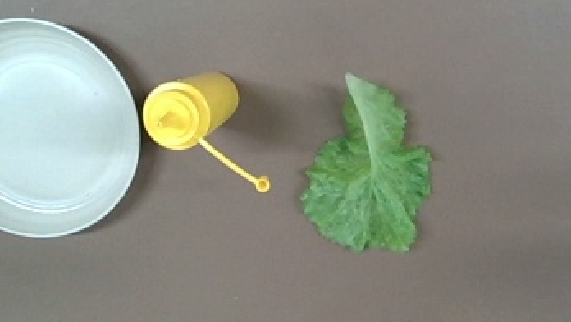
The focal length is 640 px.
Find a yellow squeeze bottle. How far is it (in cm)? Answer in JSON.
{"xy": [186, 109], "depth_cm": 42.9}
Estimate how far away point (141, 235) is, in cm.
60.7
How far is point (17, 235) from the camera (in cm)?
61.1
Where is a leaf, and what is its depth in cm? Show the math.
Location: (368, 189)
Edge pixels: (344, 245), (401, 107)
Span in pixels = sqrt((401 - 344)^2 + (245 - 107)^2) = 149 px
Real span ≈ 13.8 cm
Depth = focal length * real span / span in pixels = 640 * 13.8 / 149 = 59.3 cm
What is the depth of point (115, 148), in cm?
57.9
